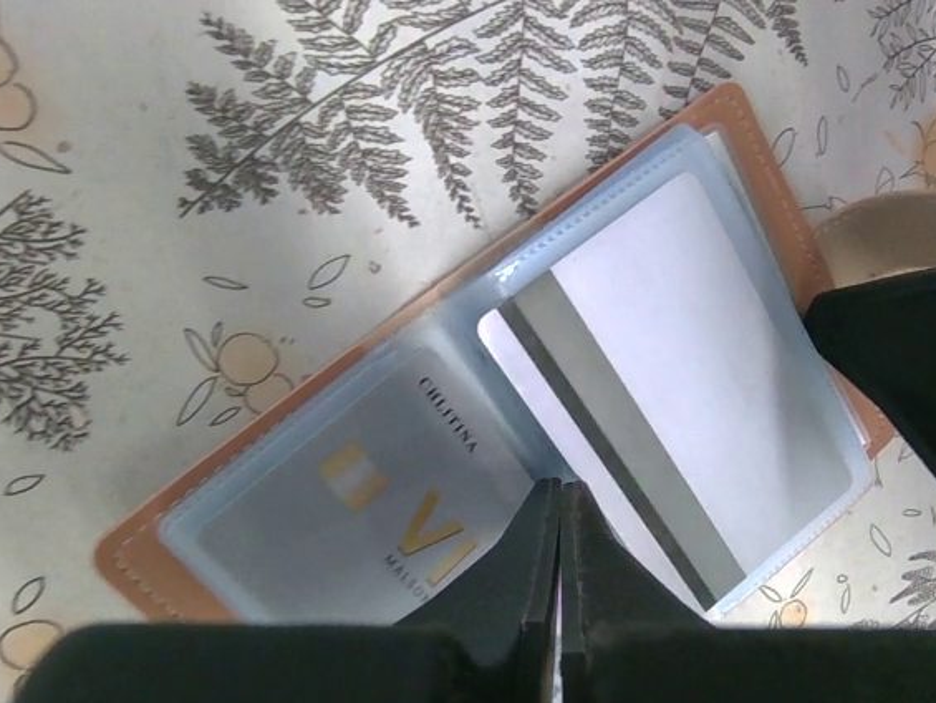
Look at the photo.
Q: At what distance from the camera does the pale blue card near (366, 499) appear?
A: Looks like 132 millimeters.
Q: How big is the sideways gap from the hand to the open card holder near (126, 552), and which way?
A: About 76 millimeters left, I think.
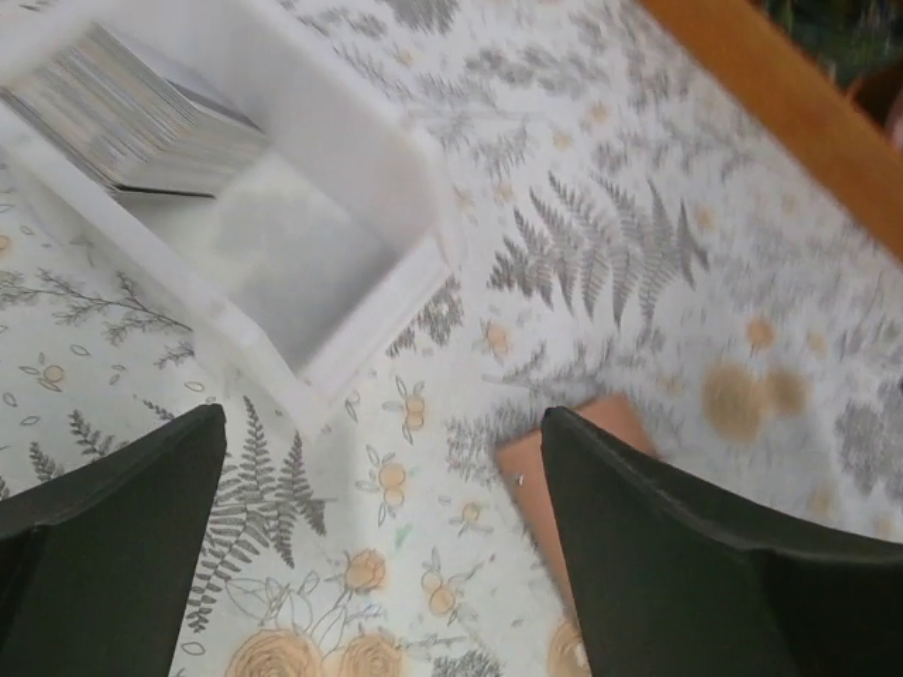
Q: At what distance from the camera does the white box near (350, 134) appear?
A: Looks like 267 millimeters.
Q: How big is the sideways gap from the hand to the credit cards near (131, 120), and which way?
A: About 97 millimeters left, I think.
